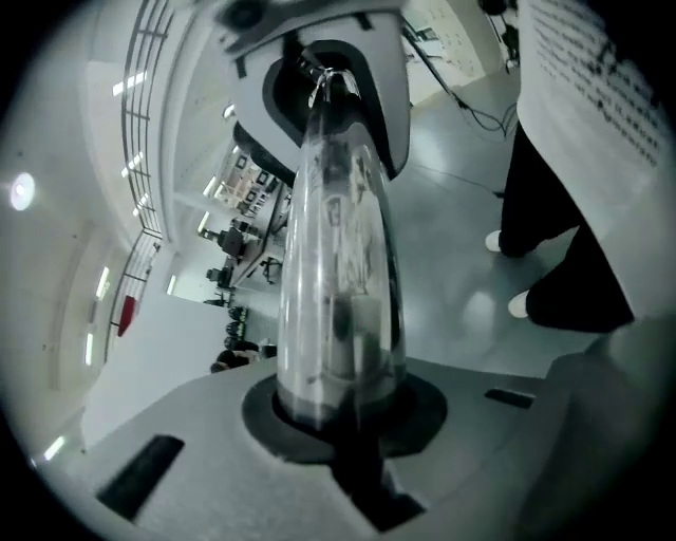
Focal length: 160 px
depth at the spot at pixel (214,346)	2727 mm
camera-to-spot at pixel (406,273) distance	1061 mm
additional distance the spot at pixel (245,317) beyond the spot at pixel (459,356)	2618 mm
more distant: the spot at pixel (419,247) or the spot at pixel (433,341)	The spot at pixel (419,247)
